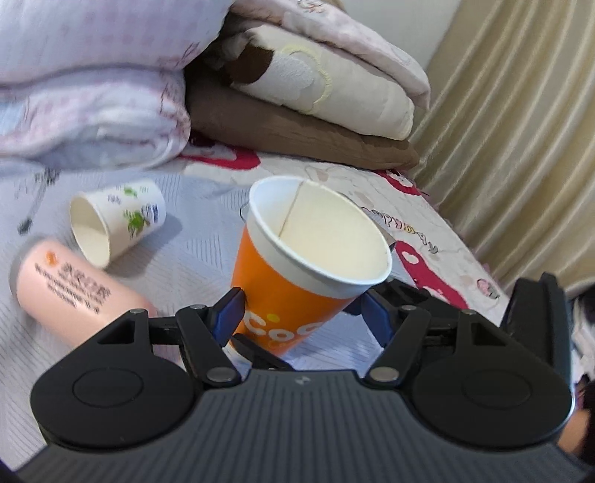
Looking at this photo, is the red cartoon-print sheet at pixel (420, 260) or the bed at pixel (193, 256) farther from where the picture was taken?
The red cartoon-print sheet, I'd say.
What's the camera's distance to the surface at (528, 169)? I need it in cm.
Approximately 70 cm.
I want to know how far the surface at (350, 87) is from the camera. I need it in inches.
It's about 21 in away.
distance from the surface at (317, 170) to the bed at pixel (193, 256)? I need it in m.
Around 0.39 m, point to point.
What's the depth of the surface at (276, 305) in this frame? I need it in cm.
Maybe 14 cm.
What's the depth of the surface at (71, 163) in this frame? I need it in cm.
Around 27 cm.
